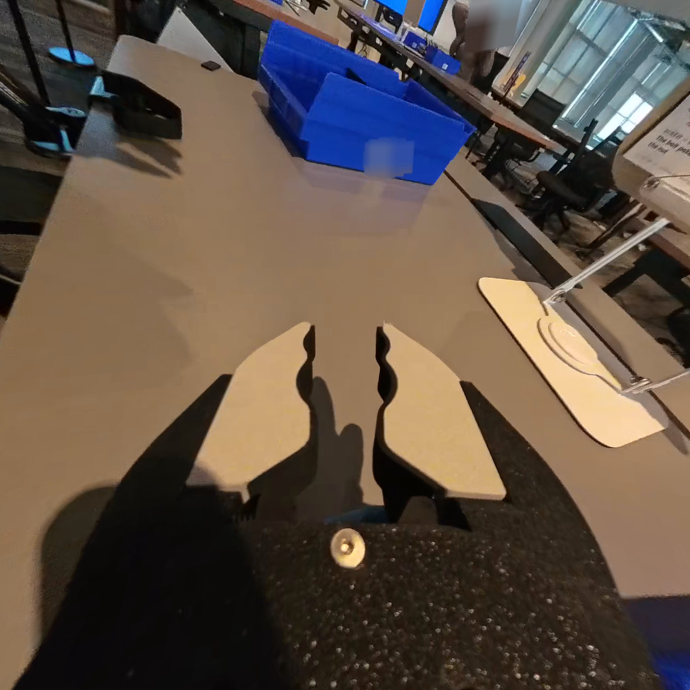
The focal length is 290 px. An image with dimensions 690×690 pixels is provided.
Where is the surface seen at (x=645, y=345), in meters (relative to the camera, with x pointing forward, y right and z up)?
(0.446, 0.463, -0.001)

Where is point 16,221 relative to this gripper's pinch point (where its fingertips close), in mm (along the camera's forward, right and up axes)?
(83, -259, 89)

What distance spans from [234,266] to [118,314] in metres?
0.09

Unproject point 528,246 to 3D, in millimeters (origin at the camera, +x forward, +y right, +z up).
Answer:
(537, 340, 183)

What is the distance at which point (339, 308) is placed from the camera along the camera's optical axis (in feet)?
0.84

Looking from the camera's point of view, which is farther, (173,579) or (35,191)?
(35,191)

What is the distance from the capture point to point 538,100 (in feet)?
11.78

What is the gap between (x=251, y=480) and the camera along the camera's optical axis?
63mm

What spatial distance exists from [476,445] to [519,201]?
4852 mm

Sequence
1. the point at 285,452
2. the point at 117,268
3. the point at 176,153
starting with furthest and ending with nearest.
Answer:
the point at 176,153 → the point at 117,268 → the point at 285,452

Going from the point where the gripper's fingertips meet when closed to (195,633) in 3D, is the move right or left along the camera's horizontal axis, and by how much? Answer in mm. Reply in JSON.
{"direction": "left", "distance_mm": 22}

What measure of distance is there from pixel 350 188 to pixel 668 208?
35.4cm

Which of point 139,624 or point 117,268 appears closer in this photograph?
point 139,624

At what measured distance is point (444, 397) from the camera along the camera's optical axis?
0.290 feet

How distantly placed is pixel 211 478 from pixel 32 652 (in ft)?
0.37

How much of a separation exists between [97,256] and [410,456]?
24.3 cm

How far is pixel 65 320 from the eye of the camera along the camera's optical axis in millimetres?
167

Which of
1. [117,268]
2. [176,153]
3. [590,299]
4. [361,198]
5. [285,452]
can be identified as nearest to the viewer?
[285,452]

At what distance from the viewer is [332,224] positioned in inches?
13.25

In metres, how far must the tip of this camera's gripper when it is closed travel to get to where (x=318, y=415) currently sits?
0.07

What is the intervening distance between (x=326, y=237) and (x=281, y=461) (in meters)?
0.29

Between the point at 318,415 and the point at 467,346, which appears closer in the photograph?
the point at 318,415

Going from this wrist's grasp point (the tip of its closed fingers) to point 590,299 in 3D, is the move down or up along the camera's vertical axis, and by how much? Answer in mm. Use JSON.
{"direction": "up", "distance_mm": 67}

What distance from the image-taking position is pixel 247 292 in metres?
0.23

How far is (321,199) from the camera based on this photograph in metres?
0.36

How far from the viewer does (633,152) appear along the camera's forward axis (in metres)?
0.33

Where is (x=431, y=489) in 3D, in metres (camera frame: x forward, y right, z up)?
(0.064, 0.019, -0.032)
